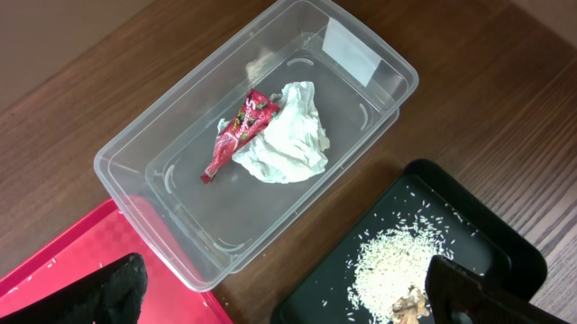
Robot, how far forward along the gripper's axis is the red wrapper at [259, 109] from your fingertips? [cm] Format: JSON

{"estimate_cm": 30.1}

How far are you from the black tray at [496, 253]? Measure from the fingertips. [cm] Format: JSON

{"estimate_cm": 38.3}

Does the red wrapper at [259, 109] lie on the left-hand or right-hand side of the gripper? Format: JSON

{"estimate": "left"}

